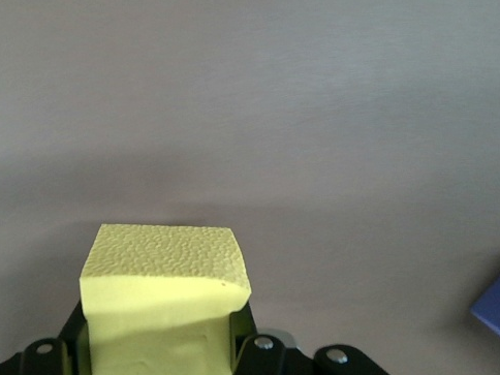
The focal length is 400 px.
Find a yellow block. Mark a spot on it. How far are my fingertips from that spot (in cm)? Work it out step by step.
Where the fingertips would meet: pixel (164, 308), depth: about 16.4 cm
Yellow block: pixel (161, 287), depth: about 13.5 cm
Forward = object depth - fingertip depth = 13.5 - 16.4 = -2.9 cm
Right of the fingertips: about 0.1 cm
Down from the fingertips: about -1.8 cm
Straight-line distance = sqrt(forward^2 + right^2 + down^2) = sqrt((-2.9)^2 + 0.1^2 + (-1.8)^2) = 3.4 cm
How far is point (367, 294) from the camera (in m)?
0.244
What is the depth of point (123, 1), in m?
0.228
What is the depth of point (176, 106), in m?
0.233
